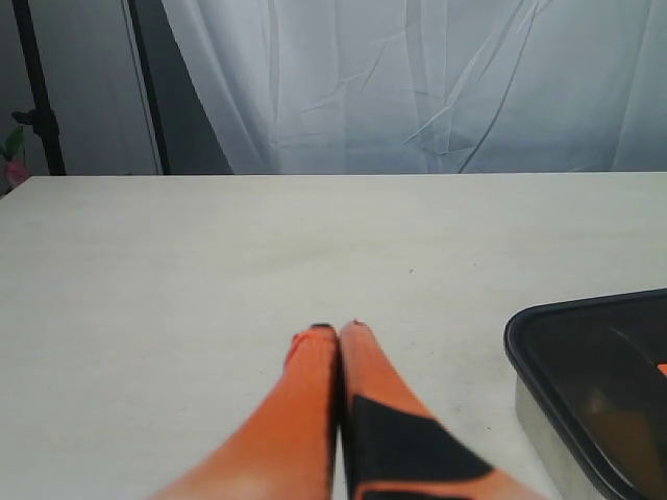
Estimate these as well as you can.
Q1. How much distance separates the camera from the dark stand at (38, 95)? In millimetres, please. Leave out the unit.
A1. 704

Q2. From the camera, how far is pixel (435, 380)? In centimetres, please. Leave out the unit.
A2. 36.4

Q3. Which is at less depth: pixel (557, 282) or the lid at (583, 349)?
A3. lid at (583, 349)

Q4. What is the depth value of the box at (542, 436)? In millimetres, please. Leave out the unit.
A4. 278

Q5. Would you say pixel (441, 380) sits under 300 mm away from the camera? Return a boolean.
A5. false

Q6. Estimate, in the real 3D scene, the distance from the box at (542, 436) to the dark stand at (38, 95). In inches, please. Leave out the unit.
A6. 28.6

